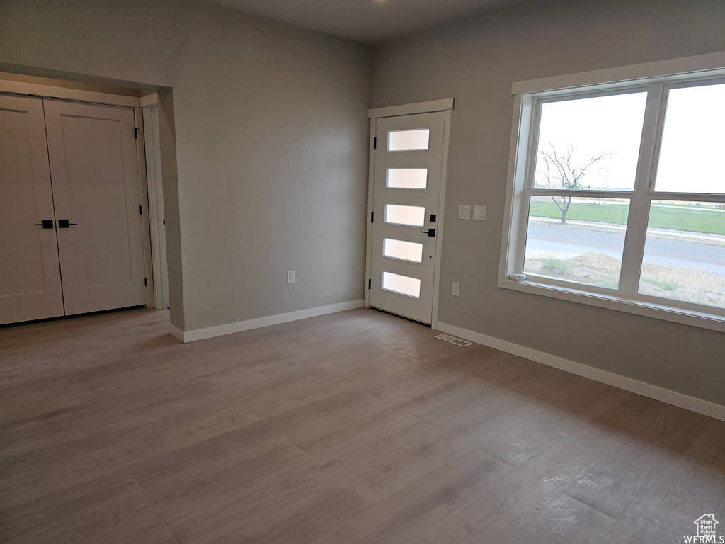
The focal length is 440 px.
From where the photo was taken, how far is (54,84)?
403cm

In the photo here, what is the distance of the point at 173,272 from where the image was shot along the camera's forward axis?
153 inches

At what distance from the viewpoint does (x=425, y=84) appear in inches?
165

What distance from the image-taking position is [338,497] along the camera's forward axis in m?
2.01

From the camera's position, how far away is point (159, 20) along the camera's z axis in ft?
10.9

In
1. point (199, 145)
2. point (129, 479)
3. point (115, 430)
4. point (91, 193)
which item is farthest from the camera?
point (91, 193)

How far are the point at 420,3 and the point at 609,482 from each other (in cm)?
348

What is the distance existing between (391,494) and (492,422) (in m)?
0.94

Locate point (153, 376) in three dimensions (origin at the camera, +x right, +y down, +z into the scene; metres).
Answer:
(-1.51, 0.75, 3.17)

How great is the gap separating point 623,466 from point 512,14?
3287 mm

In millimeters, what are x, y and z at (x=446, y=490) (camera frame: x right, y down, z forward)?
(396, 1030, 2070)

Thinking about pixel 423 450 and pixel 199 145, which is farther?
pixel 199 145

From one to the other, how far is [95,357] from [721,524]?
4.01 metres

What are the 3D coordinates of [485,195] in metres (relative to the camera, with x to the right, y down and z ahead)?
(1.08, -0.67, 3.84)

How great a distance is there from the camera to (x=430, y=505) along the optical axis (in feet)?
6.46

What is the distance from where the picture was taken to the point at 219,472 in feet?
7.07

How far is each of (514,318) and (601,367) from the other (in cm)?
76

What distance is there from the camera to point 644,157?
302 cm

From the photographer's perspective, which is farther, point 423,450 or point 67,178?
point 67,178

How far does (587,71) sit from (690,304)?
1.75 meters

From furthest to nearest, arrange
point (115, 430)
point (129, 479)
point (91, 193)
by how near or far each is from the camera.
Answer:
point (91, 193)
point (115, 430)
point (129, 479)

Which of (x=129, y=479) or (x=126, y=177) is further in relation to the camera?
(x=126, y=177)

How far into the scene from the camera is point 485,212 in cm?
385
